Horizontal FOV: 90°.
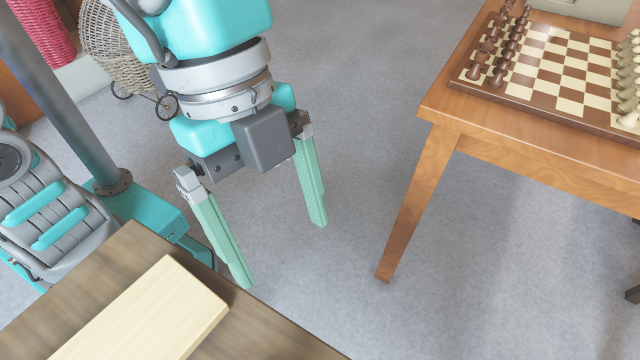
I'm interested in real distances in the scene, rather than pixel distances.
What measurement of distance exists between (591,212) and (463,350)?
867 millimetres

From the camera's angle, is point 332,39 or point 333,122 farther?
point 332,39

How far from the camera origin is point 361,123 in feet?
5.47

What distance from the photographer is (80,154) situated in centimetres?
68.1

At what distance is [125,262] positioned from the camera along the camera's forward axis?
38.8 cm

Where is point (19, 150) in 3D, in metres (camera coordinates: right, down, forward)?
(-0.416, -0.041, 0.447)

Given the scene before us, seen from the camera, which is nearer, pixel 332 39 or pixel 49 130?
pixel 49 130

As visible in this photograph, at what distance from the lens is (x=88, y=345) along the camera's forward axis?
0.31 metres

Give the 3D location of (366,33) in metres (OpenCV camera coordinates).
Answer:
(0.331, -1.042, 2.299)

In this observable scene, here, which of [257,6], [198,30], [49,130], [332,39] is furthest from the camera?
[332,39]

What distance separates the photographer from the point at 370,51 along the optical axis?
7.020ft

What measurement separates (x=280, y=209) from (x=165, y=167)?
0.57 m

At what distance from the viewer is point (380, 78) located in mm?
1939

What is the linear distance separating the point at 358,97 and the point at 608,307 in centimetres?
137.6

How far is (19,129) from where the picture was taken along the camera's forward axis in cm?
156.2

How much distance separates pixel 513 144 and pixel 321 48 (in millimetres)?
1849

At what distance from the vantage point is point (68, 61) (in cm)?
160.0

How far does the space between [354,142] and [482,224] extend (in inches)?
26.20

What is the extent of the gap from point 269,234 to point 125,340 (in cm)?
92.0

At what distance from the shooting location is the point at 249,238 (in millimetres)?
1223

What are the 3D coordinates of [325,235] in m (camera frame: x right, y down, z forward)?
(0.021, 0.213, 1.241)

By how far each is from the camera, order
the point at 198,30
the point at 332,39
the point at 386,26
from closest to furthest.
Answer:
the point at 198,30, the point at 332,39, the point at 386,26

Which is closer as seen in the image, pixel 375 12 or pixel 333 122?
pixel 333 122
